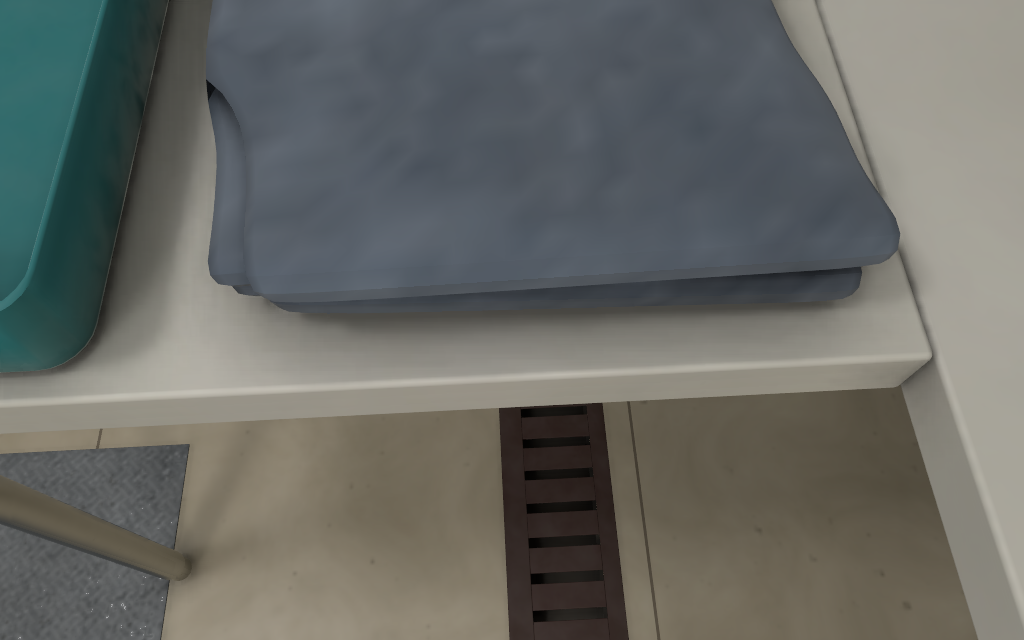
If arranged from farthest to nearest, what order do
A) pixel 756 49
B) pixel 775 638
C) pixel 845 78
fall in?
pixel 775 638
pixel 845 78
pixel 756 49

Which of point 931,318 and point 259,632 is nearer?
point 931,318

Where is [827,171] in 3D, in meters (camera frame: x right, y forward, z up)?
(0.120, 0.287, 0.057)

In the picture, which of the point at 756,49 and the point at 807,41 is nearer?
the point at 756,49

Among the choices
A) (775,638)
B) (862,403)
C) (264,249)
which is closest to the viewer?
(264,249)

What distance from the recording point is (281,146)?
11.82 inches

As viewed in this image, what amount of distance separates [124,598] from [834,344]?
1.041 metres

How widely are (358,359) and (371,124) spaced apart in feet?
0.312

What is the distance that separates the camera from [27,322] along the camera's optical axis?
27.7 centimetres

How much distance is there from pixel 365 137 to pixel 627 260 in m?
0.115

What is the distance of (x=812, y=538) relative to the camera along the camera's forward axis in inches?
41.46

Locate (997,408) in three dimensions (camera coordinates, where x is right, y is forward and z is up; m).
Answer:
(0.192, 0.297, -0.035)

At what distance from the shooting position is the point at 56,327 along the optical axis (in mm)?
290

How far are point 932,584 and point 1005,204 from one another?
0.871 m

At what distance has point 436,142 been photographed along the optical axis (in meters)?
0.292

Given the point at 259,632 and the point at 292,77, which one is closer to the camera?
the point at 292,77

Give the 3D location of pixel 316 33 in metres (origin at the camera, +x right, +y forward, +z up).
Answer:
(-0.086, 0.330, 0.126)

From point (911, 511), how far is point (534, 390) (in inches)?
38.08

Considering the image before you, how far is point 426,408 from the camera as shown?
0.329 meters

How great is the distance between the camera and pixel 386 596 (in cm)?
102.4

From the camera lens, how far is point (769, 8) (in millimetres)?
335

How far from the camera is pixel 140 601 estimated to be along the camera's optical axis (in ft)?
3.354

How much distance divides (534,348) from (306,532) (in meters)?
0.861
